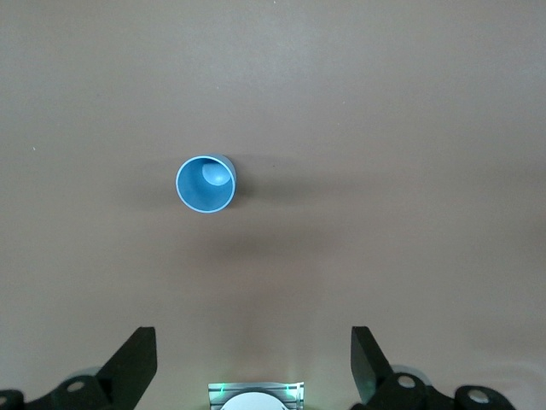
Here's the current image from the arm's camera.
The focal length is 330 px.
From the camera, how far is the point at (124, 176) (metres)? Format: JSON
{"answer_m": 0.543}

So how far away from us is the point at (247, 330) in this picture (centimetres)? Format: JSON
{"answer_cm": 64.9}

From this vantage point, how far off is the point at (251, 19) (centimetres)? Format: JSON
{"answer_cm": 47.2}

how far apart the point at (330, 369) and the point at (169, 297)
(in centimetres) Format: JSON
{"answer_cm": 36.2}

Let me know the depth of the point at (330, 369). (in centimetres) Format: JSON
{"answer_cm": 68.5}

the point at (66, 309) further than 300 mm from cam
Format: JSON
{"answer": true}

